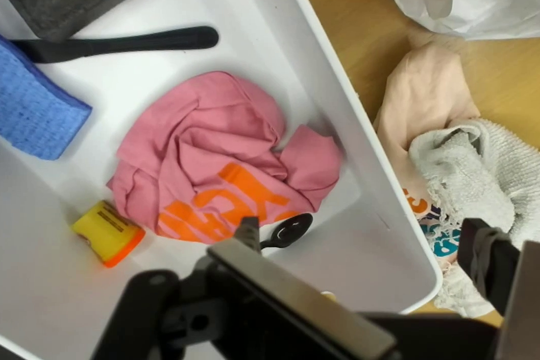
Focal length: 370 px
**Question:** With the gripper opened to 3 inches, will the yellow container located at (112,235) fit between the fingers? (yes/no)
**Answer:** Yes.

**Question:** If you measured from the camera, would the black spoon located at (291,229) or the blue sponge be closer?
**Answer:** The blue sponge.

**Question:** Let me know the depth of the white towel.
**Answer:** Approx. 16.7 inches.

